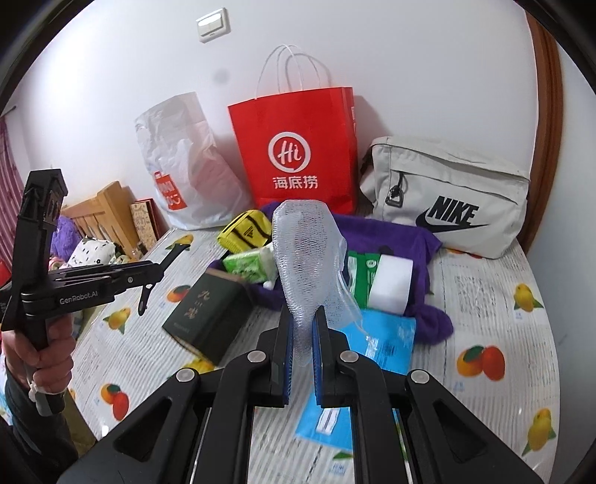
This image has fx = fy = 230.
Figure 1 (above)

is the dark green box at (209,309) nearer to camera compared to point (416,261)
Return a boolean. true
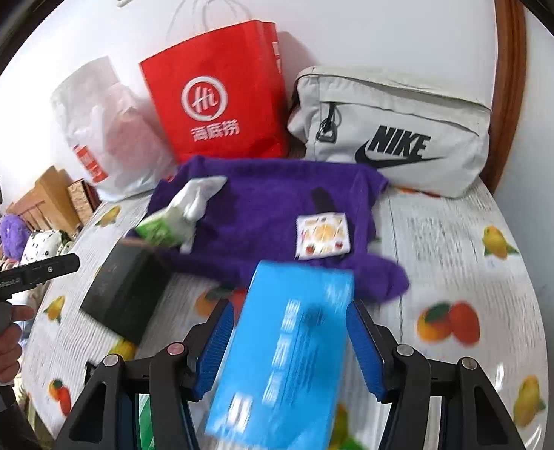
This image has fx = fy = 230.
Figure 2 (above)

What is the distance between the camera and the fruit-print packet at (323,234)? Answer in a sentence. The fruit-print packet at (323,234) has a depth from the camera of 27.2 cm.
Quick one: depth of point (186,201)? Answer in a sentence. The depth at point (186,201) is 30.5 cm.
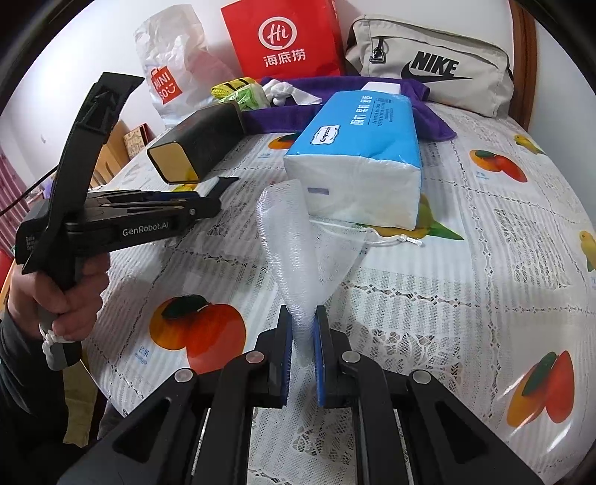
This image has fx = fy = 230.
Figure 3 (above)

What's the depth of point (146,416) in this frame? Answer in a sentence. Point (146,416) lies at roughly 4.3 cm from the camera.
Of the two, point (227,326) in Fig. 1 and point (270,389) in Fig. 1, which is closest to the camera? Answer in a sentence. Looking at point (227,326) in Fig. 1 and point (270,389) in Fig. 1, the camera sits closer to point (270,389) in Fig. 1.
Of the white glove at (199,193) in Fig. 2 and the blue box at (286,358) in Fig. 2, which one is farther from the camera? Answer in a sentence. Between the blue box at (286,358) in Fig. 2 and the white glove at (199,193) in Fig. 2, the greater distance from the camera belongs to the white glove.
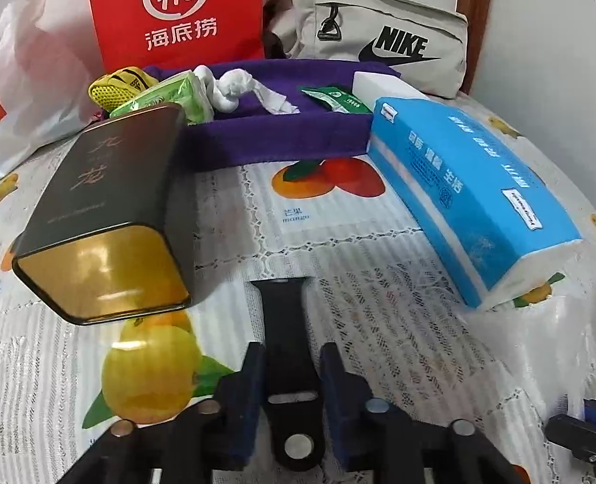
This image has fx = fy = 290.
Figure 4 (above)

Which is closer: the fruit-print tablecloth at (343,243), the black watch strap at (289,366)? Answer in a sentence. Depth-wise, of the fruit-print tablecloth at (343,243) and the black watch strap at (289,366), the nearer is the black watch strap.
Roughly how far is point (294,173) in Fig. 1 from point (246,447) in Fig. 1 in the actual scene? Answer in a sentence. The direct distance between point (294,173) in Fig. 1 and point (246,447) in Fig. 1 works out to 44.7 cm.
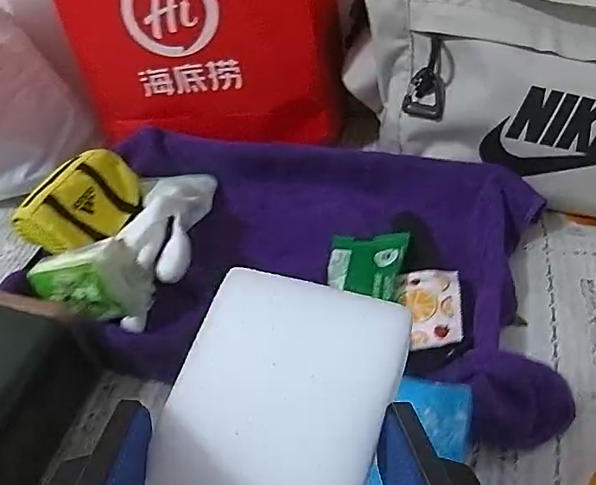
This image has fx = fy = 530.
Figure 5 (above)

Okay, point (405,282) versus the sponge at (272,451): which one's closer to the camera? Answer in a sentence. From the camera's viewpoint, the closer of point (405,282) and the sponge at (272,451) is the sponge at (272,451).
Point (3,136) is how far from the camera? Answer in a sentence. From where the picture was taken, point (3,136) is about 44.0 cm away.
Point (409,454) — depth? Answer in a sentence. The camera sees point (409,454) at a depth of 9.6 cm.
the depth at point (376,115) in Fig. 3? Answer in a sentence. Judging by eye, point (376,115) in Fig. 3 is 14.7 cm from the camera.
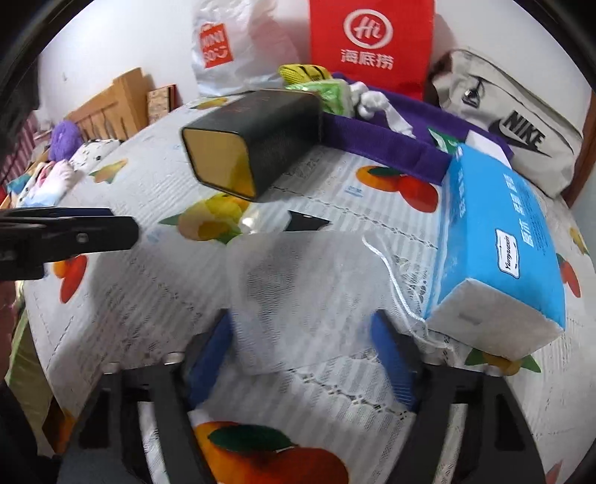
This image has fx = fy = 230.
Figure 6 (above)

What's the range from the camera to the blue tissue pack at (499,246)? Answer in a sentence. The blue tissue pack at (499,246) is at a depth of 8.1 cm.
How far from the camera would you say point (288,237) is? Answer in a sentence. The depth of point (288,237) is 15.8 cm.
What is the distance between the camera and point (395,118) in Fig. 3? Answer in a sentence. The camera is separated from point (395,118) in Fig. 3 by 14.3 cm.
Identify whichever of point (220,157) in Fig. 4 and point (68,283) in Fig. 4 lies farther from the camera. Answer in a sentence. Out of point (220,157) in Fig. 4 and point (68,283) in Fig. 4, the one further from the camera is point (220,157) in Fig. 4.
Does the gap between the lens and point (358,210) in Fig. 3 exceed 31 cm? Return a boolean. false
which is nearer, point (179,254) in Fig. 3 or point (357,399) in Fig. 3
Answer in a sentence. Of point (179,254) in Fig. 3 and point (357,399) in Fig. 3, the lower depth value goes to point (357,399) in Fig. 3.
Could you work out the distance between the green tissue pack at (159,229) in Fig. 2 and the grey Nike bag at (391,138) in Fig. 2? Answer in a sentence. A string stretched from the green tissue pack at (159,229) in Fig. 2 to the grey Nike bag at (391,138) in Fig. 2 would measure 34.2 cm.
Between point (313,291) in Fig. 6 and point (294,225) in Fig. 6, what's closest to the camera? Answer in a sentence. Between point (313,291) in Fig. 6 and point (294,225) in Fig. 6, the lens is nearest to point (313,291) in Fig. 6.
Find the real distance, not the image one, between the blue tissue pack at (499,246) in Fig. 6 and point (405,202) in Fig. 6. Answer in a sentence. The blue tissue pack at (499,246) in Fig. 6 and point (405,202) in Fig. 6 sit about 11.1 cm from each other.
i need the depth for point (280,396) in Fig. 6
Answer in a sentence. The distance between the camera and point (280,396) in Fig. 6 comes out to 9.8 cm.
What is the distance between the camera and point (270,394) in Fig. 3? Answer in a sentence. The picture puts point (270,394) in Fig. 3 at a depth of 6.4 cm.
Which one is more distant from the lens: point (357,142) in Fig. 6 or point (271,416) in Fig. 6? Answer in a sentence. Between point (357,142) in Fig. 6 and point (271,416) in Fig. 6, the greater distance from the camera belongs to point (357,142) in Fig. 6.
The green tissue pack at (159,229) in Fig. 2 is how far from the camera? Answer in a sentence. The distance from the camera to the green tissue pack at (159,229) in Fig. 2 is 27.5 cm.
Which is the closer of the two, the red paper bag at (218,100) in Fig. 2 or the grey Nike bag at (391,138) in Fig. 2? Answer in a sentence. Comparing the red paper bag at (218,100) in Fig. 2 and the grey Nike bag at (391,138) in Fig. 2, the smaller distance from the camera belongs to the grey Nike bag.
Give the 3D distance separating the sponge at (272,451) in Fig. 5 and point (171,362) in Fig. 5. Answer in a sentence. Point (171,362) in Fig. 5 lies at a distance from the sponge at (272,451) in Fig. 5 of about 20.6 cm.
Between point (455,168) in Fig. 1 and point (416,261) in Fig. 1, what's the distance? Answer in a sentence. Point (416,261) in Fig. 1 lies at a distance from point (455,168) in Fig. 1 of about 18.1 cm.
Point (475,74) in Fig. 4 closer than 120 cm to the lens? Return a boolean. true
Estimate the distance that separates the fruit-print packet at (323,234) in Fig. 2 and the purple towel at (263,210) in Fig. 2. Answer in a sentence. The vector from the fruit-print packet at (323,234) in Fig. 2 to the purple towel at (263,210) in Fig. 2 has a length of 10.7 cm.
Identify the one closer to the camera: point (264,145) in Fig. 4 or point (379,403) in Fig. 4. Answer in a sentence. From the camera's viewpoint, the closer of point (264,145) in Fig. 4 and point (379,403) in Fig. 4 is point (379,403) in Fig. 4.
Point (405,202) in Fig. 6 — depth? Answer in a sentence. Point (405,202) in Fig. 6 sits 18.4 cm from the camera.
